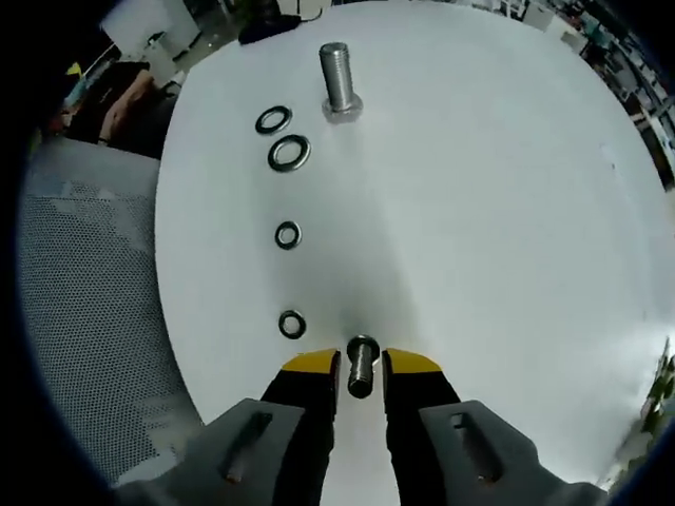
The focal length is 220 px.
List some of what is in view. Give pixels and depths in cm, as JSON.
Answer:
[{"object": "upright large stud", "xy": [336, 76], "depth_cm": 11.7}, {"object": "white desk", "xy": [506, 212], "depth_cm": 13.5}, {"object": "small stud", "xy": [361, 365], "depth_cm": 10.3}]

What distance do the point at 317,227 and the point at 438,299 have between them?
9.1cm

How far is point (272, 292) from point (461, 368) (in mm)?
137

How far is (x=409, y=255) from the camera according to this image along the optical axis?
0.450 feet

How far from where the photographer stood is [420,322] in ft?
0.425

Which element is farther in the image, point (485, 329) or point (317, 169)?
point (317, 169)

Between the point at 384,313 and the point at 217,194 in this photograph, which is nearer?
the point at 384,313

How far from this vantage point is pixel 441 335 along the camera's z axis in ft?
0.415

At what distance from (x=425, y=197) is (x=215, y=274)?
16.5 centimetres

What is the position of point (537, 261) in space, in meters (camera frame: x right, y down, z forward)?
(0.140, 0.008, 0.126)

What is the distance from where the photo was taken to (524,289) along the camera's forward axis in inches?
4.90

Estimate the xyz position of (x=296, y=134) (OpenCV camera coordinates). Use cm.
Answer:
(-4.7, -9.7, 16.2)

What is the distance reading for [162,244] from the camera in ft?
0.529

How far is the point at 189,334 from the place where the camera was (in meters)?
0.143

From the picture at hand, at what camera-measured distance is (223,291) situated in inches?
5.74

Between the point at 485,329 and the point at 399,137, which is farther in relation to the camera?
the point at 399,137

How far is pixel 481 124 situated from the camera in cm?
14.9

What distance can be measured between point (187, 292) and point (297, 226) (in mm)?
117
